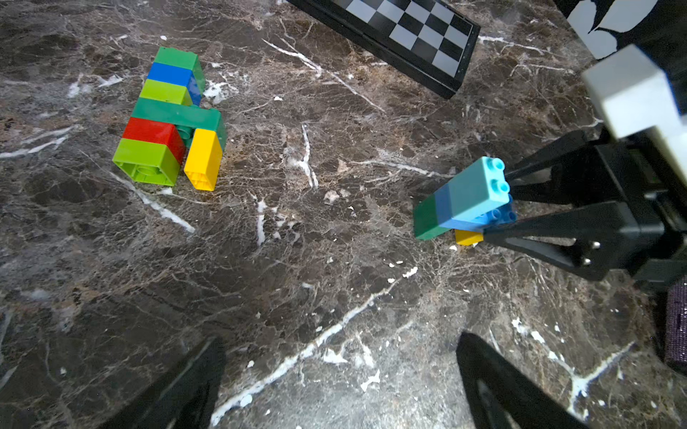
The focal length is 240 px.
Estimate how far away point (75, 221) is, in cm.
18.4
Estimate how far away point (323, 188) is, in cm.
24.3
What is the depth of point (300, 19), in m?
0.322
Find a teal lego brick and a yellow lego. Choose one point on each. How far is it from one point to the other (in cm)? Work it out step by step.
Teal lego brick: at (476, 192), depth ≈ 17.4 cm
Yellow lego: at (204, 159), depth ≈ 19.1 cm
Difference in the image plane ≈ 20.7 cm
Depth difference = 19.1 - 17.4 = 1.7 cm
Total distance = sqrt(difference in the image plane^2 + depth difference^2) = sqrt(20.7^2 + 1.7^2) = 20.8 cm
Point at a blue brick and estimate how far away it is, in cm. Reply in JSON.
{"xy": [173, 75], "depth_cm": 21.1}
